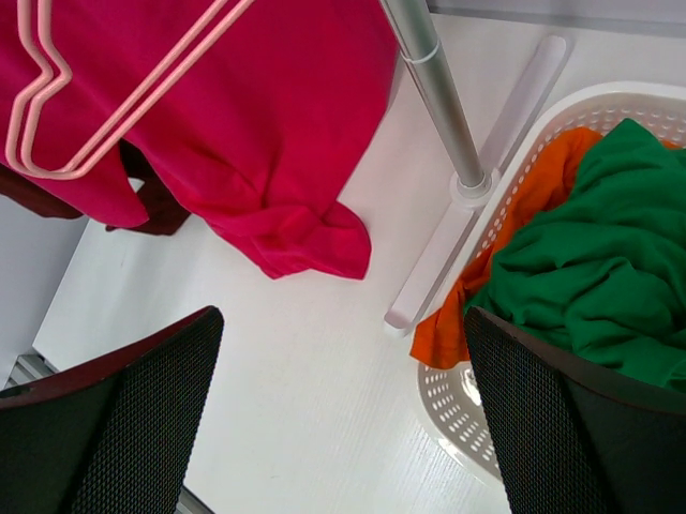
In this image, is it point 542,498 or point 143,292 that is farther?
point 143,292

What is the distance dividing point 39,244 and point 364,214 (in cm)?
57.4

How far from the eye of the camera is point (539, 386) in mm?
92

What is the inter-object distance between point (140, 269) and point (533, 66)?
0.616 m

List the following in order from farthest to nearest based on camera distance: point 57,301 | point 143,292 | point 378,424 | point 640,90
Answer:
point 57,301
point 143,292
point 378,424
point 640,90

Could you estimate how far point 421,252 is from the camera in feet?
1.586

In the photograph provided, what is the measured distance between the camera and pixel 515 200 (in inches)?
14.62

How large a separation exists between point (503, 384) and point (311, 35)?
44.0 centimetres

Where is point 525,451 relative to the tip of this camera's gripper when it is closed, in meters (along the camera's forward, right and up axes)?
(-0.049, 0.044, -0.029)

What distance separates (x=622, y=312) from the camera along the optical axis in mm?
291

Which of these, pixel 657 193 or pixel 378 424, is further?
pixel 378 424

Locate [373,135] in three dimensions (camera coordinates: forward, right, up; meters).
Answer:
(0.544, 0.033, 0.162)

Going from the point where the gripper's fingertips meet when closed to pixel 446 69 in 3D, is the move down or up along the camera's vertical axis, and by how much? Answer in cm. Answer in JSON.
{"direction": "up", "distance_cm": 13.7}

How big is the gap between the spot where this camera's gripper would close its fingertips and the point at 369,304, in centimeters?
35.0

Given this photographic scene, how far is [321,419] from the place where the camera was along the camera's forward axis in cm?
49.2

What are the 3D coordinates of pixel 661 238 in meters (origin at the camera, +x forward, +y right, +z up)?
(0.287, 0.218, 0.015)

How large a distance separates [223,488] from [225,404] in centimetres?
10.3

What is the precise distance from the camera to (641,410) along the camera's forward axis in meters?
0.060

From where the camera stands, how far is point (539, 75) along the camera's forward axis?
45.8 cm

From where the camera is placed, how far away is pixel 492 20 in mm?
510

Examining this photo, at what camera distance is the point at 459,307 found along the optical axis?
368 millimetres

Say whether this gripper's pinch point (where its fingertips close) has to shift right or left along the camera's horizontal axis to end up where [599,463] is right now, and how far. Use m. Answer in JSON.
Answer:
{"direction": "right", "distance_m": 0.044}

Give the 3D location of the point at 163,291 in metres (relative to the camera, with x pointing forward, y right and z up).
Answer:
(0.633, -0.280, -0.048)

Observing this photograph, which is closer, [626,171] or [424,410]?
[626,171]

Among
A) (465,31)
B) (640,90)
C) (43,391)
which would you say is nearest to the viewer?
(43,391)

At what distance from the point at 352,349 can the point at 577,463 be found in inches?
16.67

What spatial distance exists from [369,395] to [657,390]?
0.421 metres
